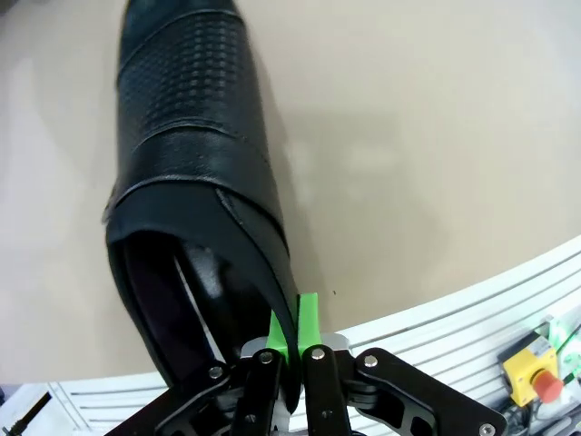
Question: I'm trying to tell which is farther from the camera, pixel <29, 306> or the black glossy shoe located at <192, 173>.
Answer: pixel <29, 306>

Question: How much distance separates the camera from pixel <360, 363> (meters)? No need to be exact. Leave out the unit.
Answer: 0.10

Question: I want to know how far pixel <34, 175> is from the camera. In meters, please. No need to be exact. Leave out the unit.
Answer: 0.20

